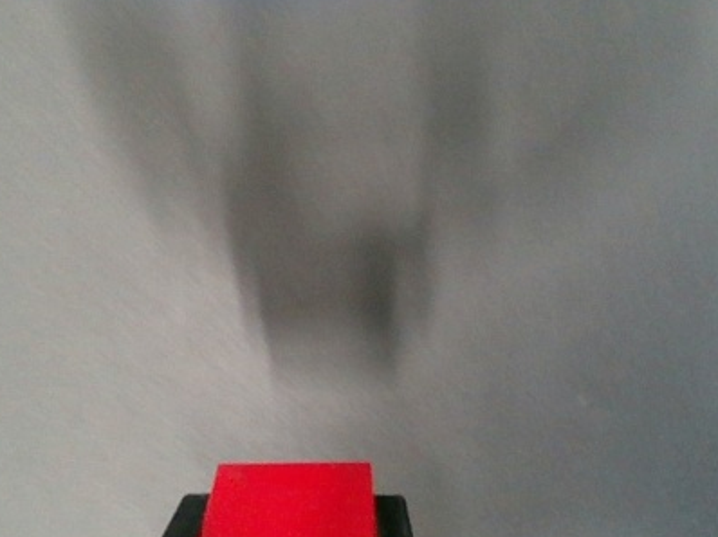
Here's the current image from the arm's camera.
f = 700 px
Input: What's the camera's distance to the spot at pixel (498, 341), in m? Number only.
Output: 0.198
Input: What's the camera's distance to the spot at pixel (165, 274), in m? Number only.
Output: 0.178
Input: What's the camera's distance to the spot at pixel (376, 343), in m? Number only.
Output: 0.195
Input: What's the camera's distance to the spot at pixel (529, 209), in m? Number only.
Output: 0.179
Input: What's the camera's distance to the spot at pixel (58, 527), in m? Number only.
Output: 0.213
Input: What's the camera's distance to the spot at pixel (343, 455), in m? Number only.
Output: 0.211
